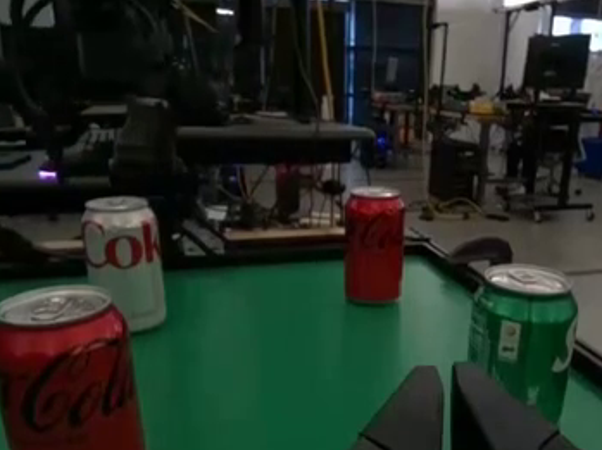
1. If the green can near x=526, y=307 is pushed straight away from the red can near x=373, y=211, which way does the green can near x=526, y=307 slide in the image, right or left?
Right
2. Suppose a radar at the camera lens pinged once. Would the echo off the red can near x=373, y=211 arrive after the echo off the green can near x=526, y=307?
Yes
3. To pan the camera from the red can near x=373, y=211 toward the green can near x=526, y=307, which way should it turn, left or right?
Right
